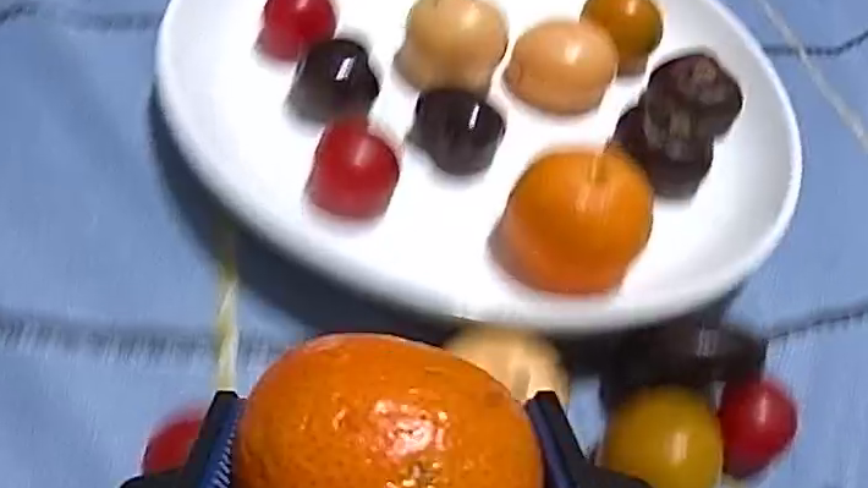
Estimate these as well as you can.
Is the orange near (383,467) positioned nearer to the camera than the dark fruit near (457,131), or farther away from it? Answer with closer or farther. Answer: closer
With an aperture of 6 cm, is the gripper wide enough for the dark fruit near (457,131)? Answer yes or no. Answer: yes
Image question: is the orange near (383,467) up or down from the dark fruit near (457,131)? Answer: down
